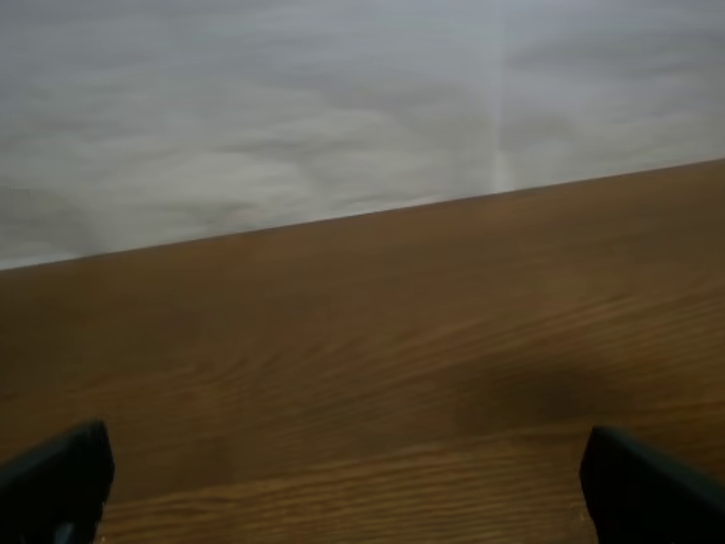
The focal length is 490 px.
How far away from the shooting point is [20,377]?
0.41 metres

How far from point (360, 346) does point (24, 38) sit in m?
0.48

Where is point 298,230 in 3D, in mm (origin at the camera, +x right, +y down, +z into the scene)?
(-83, -53, 629)

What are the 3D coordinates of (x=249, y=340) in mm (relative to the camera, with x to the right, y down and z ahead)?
(-100, 61, 430)

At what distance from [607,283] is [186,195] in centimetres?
48.2

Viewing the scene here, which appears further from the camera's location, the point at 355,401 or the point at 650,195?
the point at 650,195

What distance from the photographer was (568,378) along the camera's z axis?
0.35m

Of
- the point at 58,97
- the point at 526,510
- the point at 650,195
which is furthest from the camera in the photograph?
the point at 650,195

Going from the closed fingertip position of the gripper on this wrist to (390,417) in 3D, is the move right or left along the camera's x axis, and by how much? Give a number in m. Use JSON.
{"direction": "right", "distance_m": 0.023}

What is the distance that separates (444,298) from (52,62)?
0.49 m

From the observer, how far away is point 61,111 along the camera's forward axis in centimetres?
53.8

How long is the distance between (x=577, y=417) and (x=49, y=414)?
0.39 meters

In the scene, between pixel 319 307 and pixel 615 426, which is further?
pixel 319 307

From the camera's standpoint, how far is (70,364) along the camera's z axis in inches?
16.65

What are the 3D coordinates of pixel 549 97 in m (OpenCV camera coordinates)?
(0.231, -0.217, 0.617)

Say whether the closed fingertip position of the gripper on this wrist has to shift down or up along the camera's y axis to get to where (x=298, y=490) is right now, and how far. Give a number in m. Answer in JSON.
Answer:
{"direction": "down", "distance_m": 0.095}

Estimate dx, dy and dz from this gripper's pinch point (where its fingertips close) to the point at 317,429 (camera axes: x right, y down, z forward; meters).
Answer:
(-0.027, 0.072, 0.236)

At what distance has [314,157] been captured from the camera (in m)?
0.61

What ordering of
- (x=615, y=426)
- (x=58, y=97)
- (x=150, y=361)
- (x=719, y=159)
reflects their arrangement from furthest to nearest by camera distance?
(x=719, y=159) > (x=58, y=97) > (x=150, y=361) > (x=615, y=426)

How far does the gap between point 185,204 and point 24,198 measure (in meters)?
0.19

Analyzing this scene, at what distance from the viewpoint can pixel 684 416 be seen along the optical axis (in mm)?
315

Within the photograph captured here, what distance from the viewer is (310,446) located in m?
0.32

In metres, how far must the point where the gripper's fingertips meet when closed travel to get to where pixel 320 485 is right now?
0.22

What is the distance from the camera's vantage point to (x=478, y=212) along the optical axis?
0.62 meters

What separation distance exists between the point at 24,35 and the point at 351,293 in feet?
1.45

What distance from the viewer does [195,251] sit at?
60.3 cm

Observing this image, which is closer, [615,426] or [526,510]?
[526,510]
